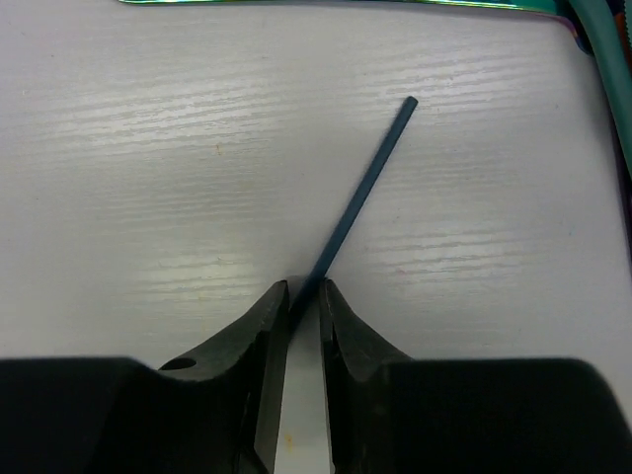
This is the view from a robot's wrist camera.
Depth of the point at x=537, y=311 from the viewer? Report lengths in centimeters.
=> Approx. 15.0 cm.
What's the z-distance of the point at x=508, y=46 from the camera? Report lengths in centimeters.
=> Approx. 12.7 cm.
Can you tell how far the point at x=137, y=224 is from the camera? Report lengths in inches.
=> Approx. 5.8 in.
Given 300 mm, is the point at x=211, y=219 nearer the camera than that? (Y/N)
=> Y.
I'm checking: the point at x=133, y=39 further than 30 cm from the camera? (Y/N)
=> N.
